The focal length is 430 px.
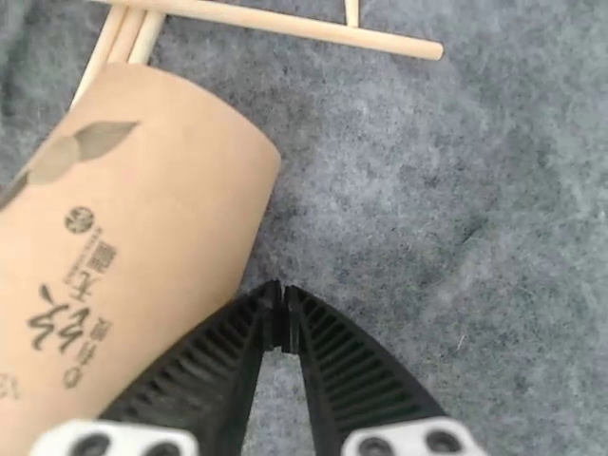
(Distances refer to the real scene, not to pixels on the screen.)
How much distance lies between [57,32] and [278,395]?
144 millimetres

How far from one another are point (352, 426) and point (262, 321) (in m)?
0.042

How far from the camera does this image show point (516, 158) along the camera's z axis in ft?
0.510

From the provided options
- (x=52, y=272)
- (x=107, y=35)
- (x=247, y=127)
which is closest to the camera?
(x=52, y=272)

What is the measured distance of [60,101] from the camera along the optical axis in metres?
0.144

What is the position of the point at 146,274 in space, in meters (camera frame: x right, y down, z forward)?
(-0.039, 0.011, 0.100)

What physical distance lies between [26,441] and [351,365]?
0.066 meters

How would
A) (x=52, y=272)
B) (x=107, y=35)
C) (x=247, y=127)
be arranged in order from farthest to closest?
(x=107, y=35) > (x=247, y=127) > (x=52, y=272)

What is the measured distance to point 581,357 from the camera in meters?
0.155

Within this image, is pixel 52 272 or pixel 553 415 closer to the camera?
pixel 52 272

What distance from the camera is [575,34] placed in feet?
0.518

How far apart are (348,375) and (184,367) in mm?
35

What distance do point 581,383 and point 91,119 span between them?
0.587 feet

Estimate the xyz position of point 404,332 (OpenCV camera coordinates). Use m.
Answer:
(0.032, 0.037, 0.151)

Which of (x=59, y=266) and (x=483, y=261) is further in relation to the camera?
(x=483, y=261)

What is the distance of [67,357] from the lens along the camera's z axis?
0.089 m

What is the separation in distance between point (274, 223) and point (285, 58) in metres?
0.058

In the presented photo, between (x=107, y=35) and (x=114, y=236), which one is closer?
(x=114, y=236)

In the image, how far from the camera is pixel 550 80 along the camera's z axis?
15.7 centimetres

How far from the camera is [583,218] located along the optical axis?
15.6cm

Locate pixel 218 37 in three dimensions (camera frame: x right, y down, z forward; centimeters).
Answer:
(-3.3, -6.6, 14.9)

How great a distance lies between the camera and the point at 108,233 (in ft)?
0.312

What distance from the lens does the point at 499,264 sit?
6.06 inches
